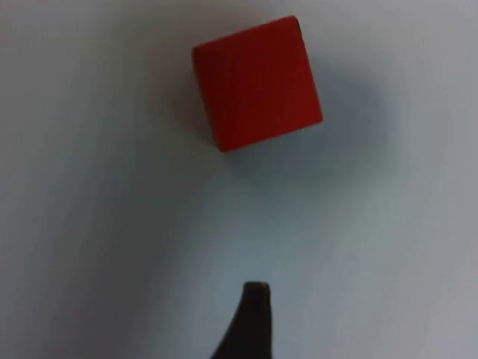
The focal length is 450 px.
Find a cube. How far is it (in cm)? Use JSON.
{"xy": [258, 83], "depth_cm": 20.7}
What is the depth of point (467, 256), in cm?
27.9
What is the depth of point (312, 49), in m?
0.258
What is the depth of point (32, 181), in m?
0.253
